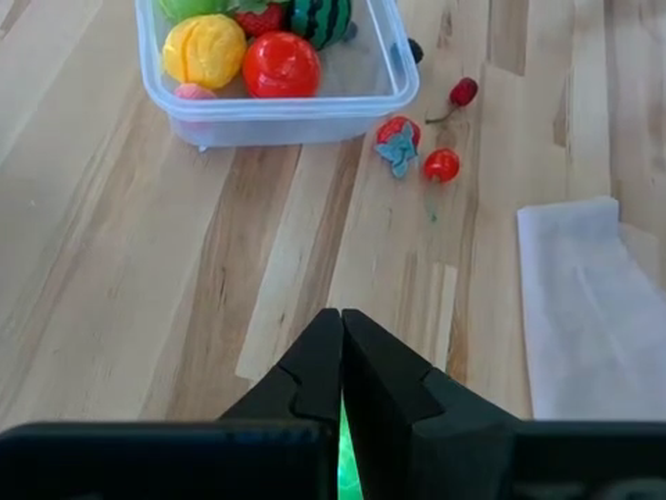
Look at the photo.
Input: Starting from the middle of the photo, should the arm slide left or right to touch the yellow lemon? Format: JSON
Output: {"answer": "left"}
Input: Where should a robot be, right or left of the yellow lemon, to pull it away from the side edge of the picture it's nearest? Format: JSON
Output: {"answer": "right"}
